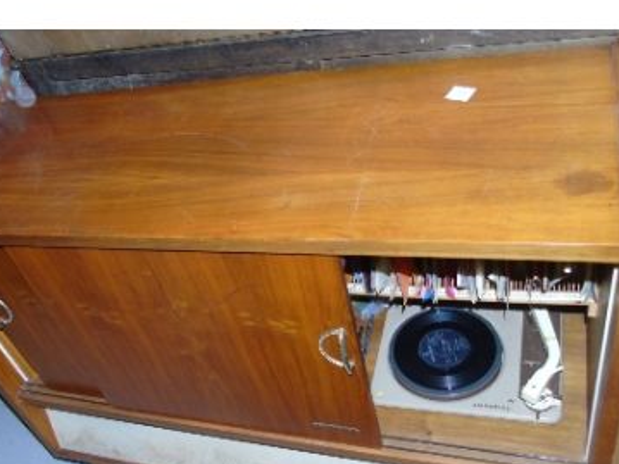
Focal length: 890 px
**Length of the record player (longest side), in feet?**
0.9

**Is the width of the vinyl record above 0.24ft?**
yes

**At what distance from the camera does the record player appear, in feet?**
4.5

